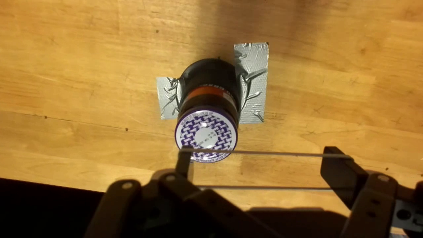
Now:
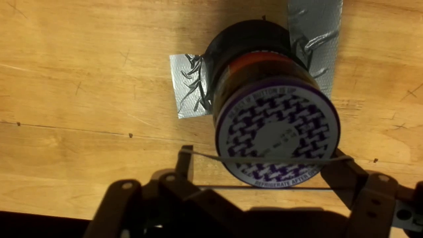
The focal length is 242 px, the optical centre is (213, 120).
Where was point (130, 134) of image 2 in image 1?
[126, 128]
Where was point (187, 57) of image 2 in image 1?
[168, 79]
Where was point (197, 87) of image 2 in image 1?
[174, 99]
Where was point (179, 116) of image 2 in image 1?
[162, 118]
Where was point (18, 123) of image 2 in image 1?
[45, 117]
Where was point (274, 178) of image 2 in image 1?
[206, 157]
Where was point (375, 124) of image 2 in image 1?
[295, 130]
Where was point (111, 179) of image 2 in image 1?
[110, 161]
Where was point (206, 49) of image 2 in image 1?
[181, 75]
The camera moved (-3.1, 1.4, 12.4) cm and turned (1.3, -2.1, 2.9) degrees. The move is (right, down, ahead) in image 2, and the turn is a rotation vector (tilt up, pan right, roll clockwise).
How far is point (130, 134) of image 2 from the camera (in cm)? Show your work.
In image 1: (126, 128)
Lens distortion: small
Corrected for the turn = (126, 128) rotated by (-1.3, 2.1, -2.9) degrees = (136, 137)
Shift in x = 136 - 130 = 6 px, too small to triangulate
Depth ≈ 29.2 cm
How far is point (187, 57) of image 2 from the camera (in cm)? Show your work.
In image 1: (168, 79)
Lens distortion: small
Corrected for the turn = (168, 79) rotated by (-1.3, 2.1, -2.9) degrees = (175, 87)
Shift in y = 87 - 57 = 30 px
Pixels from centre = 87 - 120 = -33 px
Depth = (focal length × move down - pixels from centre × move ahead) / shift = (242 × 1.4 - (-33) × 12.4) / 30 = (338.8 - (-409.2)) / 30 = 748 / 30 = 24.9 cm
